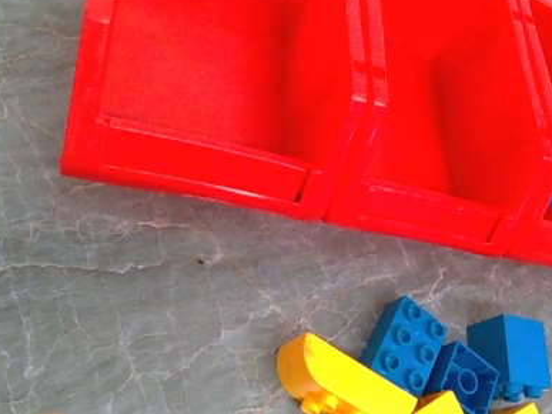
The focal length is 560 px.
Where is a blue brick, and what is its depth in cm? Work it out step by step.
Position in the image: (461, 373)
Edges: (437, 362), (492, 398)
Span in pixels = √((492 - 437)² + (398 - 362)²) = 66 px
Real span ≈ 3.6 cm
Depth = focal length × real span / span in pixels = 560 × 3.6 / 66 = 30.5 cm
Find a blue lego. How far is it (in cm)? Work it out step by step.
Position in the image: (408, 337)
Edges: (376, 327), (435, 358)
Span in pixels = √((435 - 376)² + (358 - 327)²) = 67 px
Real span ≈ 3.5 cm
Depth = focal length × real span / span in pixels = 560 × 3.5 / 67 = 29.3 cm
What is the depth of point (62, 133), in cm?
26.2
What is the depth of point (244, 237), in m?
0.289
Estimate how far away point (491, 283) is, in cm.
36.4
